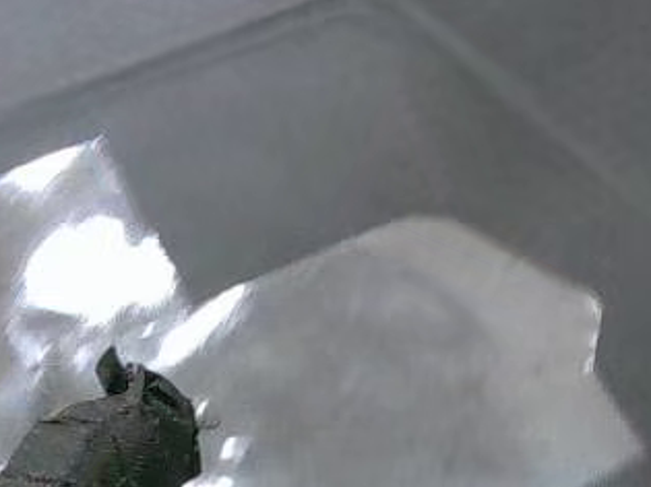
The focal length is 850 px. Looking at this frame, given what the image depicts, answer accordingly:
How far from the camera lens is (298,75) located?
0.20m

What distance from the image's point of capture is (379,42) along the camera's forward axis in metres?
0.21

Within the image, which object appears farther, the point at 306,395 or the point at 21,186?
the point at 21,186

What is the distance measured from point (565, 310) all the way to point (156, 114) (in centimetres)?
10.6

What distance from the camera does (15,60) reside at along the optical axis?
22.0 cm

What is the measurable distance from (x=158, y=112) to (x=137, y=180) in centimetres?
2.5

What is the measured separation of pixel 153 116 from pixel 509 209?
0.280ft

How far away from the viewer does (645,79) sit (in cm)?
19.0

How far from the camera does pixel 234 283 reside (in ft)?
0.51

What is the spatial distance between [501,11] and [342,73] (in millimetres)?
46

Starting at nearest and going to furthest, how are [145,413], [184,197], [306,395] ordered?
1. [145,413]
2. [306,395]
3. [184,197]

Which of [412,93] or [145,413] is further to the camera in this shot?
[412,93]

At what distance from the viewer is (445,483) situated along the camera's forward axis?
118mm

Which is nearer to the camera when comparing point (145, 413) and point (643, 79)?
point (145, 413)

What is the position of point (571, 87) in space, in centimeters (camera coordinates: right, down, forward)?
(5.6, -3.5, 19.1)

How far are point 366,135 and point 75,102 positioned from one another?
0.07m

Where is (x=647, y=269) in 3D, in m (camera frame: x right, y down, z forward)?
(0.058, 0.005, 0.147)

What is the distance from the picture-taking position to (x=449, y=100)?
0.19 metres

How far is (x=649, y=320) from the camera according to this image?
138mm

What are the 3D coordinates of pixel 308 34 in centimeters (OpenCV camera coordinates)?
(-0.4, -5.2, 21.8)

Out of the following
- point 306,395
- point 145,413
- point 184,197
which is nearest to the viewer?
point 145,413

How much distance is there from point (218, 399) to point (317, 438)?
0.060 feet

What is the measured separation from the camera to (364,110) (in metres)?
0.19
